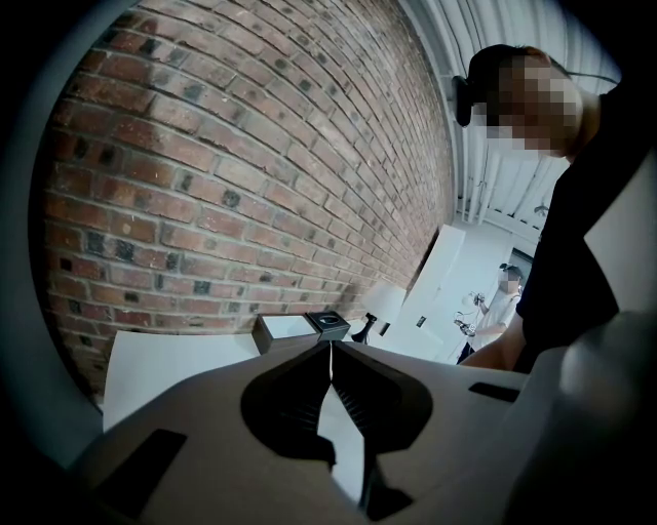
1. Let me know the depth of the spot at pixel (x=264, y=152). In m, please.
The camera is separated from the spot at pixel (x=264, y=152) by 0.306 m.
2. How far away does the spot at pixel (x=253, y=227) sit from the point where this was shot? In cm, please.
From the viewpoint of this photo, the spot at pixel (x=253, y=227) is 37.3 cm away.
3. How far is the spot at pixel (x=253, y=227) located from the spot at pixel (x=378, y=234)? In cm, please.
Taking depth into account, the spot at pixel (x=253, y=227) and the spot at pixel (x=378, y=234) are 61.5 cm apart.
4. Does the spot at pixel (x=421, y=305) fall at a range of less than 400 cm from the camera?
Yes
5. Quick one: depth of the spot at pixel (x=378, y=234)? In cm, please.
Relative to the camera, the spot at pixel (x=378, y=234) sits at a depth of 77.9 cm.
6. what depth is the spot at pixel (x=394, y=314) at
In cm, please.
The z-distance from the camera to the spot at pixel (x=394, y=314) is 70.2 cm.
